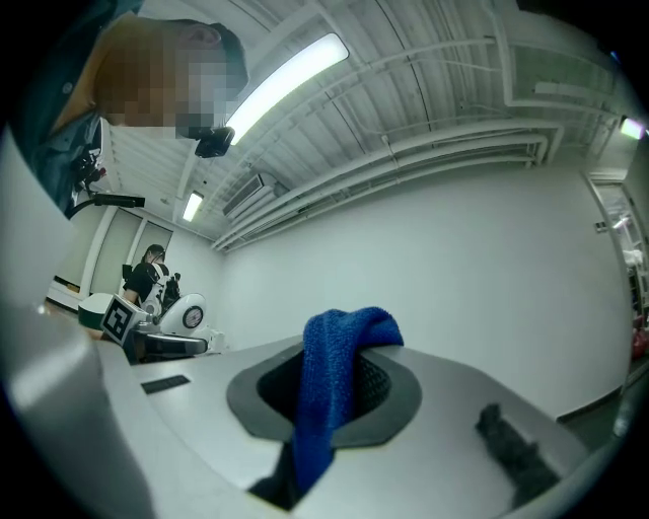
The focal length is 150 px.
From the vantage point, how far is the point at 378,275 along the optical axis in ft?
4.240

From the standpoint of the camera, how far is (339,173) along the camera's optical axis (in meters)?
1.310

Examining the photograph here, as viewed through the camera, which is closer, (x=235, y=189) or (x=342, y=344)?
(x=342, y=344)

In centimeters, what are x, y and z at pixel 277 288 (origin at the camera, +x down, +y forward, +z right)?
(38.0, 202.7, -69.4)

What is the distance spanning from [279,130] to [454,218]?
5.937 ft

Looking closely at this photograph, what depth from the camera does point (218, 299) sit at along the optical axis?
3.338 m

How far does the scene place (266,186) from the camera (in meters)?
1.685

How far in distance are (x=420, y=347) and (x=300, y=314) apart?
3.995ft

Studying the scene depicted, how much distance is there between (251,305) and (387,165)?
260.5 cm

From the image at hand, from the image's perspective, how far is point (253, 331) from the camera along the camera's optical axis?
208.7 cm

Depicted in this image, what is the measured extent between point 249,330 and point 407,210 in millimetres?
2654

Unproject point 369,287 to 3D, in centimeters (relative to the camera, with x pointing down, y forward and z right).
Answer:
(23.4, 130.7, 36.5)

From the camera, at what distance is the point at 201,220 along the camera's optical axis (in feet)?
9.454

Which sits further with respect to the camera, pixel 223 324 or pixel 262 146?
pixel 223 324

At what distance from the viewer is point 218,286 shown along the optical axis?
3470mm

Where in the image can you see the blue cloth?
(330, 390)

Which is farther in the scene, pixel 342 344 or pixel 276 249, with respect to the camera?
pixel 276 249

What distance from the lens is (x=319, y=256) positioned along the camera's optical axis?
175.5 centimetres
